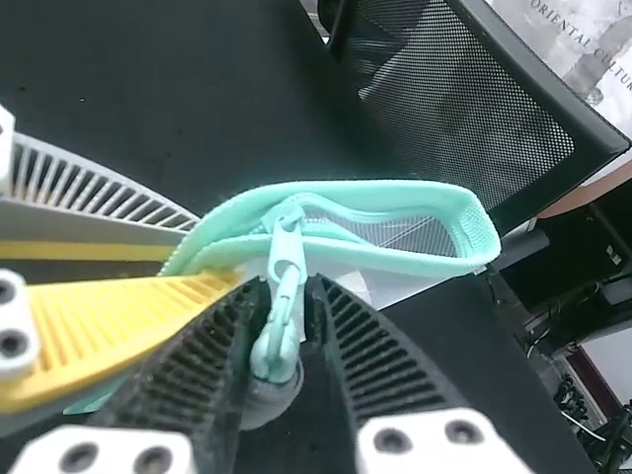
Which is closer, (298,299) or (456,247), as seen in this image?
(298,299)

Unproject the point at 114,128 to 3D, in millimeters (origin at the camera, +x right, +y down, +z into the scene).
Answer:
(-164, -84, 377)

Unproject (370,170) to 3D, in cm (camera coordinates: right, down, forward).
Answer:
(6.8, -6.7, 50.4)

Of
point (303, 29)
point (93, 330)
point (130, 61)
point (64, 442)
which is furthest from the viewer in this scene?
point (303, 29)

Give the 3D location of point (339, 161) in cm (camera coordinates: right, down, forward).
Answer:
(3.1, -7.4, 48.8)

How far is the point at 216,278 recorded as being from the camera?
0.139 m

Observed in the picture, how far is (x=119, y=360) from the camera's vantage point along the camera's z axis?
0.099m

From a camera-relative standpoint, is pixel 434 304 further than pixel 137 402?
Yes

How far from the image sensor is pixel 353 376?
0.094 m

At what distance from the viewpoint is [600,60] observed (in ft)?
1.776

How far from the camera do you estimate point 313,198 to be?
0.452 feet

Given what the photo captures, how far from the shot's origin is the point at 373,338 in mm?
105

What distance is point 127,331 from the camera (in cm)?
10.6

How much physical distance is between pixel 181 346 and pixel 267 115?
1.334ft

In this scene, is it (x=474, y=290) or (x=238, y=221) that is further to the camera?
(x=474, y=290)

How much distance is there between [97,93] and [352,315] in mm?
364

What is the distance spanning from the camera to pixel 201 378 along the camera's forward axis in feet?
0.297

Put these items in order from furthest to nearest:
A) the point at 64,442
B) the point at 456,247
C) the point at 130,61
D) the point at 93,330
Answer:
1. the point at 130,61
2. the point at 456,247
3. the point at 93,330
4. the point at 64,442

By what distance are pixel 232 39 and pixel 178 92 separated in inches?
4.84

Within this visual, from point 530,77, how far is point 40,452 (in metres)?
0.601

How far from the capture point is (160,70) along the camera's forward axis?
43.7 centimetres

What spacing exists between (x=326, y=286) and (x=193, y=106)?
1.155ft

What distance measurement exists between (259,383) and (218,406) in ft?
0.083
